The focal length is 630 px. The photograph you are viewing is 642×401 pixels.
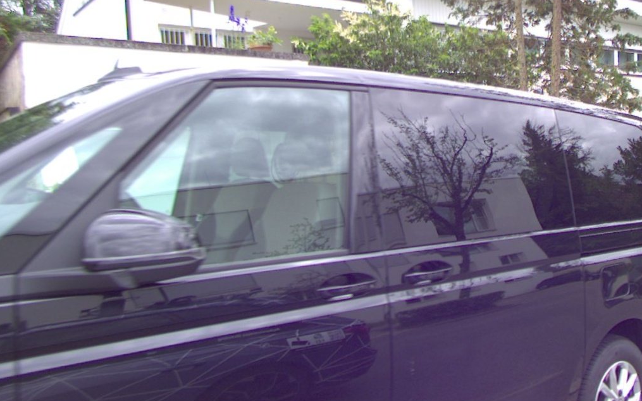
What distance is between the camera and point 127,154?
1935mm

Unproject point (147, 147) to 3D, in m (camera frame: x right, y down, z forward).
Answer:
(-0.49, -0.15, 1.91)

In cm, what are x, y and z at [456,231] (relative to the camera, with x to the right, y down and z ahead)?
(71, 15, 320)

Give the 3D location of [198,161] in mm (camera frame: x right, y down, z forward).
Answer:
(-643, -206, 3549)

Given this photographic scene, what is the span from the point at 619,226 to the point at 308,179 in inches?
73.6

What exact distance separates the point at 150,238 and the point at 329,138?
113cm

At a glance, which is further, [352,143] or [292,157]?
[352,143]

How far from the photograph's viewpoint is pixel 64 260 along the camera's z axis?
331 cm

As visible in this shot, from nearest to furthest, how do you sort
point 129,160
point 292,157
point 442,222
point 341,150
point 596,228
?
point 129,160 → point 292,157 → point 341,150 → point 596,228 → point 442,222

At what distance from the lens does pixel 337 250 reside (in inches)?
140

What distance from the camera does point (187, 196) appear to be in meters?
3.66

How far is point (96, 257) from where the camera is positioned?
132 inches

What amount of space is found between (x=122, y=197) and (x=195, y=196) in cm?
189

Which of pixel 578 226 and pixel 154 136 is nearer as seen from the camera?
pixel 154 136

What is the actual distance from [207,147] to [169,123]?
162 centimetres

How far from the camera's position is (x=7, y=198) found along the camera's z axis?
3162 mm

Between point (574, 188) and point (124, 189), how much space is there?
6.94 ft

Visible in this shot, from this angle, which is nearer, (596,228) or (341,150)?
(341,150)

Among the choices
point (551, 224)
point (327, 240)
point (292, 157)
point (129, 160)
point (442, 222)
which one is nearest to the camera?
point (129, 160)

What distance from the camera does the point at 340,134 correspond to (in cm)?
239

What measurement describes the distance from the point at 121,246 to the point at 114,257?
0.20m

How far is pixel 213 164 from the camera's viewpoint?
362 centimetres

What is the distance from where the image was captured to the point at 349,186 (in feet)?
7.42
